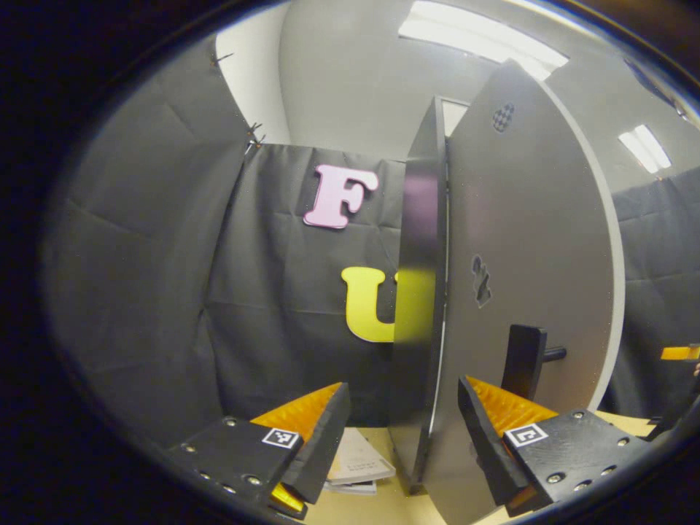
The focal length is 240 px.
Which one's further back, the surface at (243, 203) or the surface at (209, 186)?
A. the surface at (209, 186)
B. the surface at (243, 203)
B. the surface at (243, 203)
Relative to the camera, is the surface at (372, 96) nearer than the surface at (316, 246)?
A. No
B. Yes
A. No
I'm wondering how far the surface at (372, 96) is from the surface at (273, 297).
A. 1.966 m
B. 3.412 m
A. 1.966 m
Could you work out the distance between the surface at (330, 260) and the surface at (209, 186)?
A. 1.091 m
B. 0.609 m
B. 0.609 m
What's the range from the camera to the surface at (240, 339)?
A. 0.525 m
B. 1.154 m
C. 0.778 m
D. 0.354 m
C. 0.778 m
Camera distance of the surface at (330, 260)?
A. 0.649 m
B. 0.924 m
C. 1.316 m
B. 0.924 m
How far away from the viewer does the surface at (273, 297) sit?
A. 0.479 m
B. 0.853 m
B. 0.853 m
